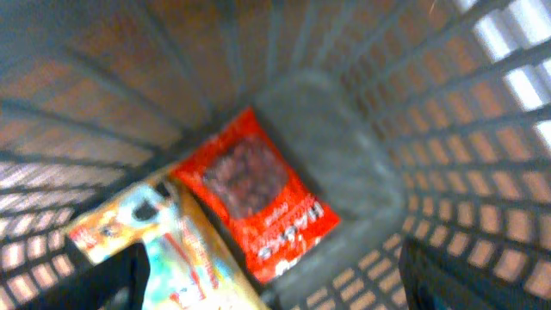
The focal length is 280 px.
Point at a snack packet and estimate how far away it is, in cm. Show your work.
Pixel: (236, 171)
Edges: (210, 139), (303, 253)
Apparent size = √((303 − 210)² + (253 − 139)²) = 147 px
Actual size ≈ 16.3 cm
Distance = focal length × actual size ÷ apparent size = 280 × 16.3 ÷ 147 = 31.0 cm
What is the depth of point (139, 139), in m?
0.23
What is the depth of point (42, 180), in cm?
19.5
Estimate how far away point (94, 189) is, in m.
0.27
